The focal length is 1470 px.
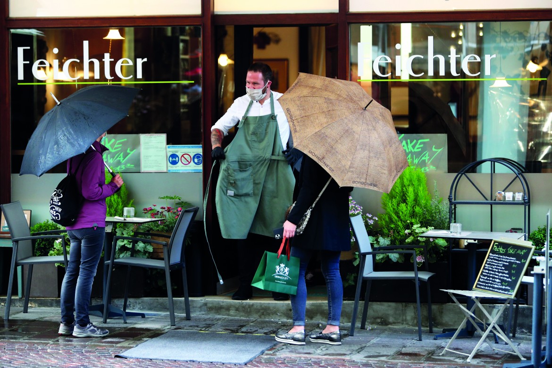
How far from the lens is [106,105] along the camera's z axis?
11.9 meters

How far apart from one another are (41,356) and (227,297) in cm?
395

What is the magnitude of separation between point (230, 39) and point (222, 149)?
1479mm

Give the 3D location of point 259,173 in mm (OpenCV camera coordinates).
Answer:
(-158, -98, 14273)

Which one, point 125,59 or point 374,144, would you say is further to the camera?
point 125,59

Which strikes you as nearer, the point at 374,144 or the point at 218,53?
the point at 374,144

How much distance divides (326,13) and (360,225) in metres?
3.21

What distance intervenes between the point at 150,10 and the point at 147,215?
2194 millimetres

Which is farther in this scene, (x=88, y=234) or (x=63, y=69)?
(x=63, y=69)

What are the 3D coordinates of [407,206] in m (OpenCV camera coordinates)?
(1.27, 0.22, 14.26)

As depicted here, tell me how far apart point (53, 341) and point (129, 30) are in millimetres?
4734

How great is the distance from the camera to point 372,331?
13.2m

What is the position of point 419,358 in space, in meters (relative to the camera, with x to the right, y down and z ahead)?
(1.09, 1.32, 11.16)

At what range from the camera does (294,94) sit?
1122 cm

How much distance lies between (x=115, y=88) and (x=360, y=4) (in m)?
3.82

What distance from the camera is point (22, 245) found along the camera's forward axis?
14.2 metres

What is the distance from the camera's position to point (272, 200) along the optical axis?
47.0ft

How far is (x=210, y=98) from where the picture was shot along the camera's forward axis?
15281 mm

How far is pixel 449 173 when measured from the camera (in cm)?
1508

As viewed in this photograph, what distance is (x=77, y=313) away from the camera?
40.3 feet

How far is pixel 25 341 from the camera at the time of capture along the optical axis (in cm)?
1217
